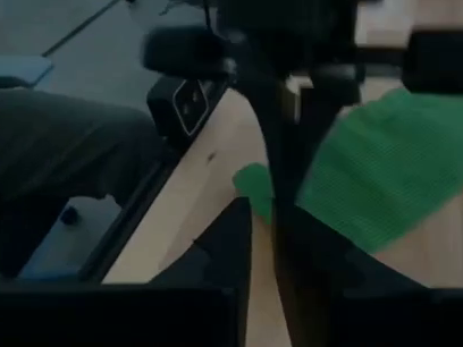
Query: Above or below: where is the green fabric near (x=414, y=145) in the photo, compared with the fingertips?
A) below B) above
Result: B
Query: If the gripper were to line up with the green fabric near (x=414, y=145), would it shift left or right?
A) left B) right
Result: B
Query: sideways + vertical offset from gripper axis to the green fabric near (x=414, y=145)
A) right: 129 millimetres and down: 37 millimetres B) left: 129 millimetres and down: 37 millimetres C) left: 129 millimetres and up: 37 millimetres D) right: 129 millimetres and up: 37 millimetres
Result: A
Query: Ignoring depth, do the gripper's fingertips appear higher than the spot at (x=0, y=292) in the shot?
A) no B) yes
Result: B
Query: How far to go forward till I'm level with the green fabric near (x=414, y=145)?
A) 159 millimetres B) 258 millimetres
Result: A
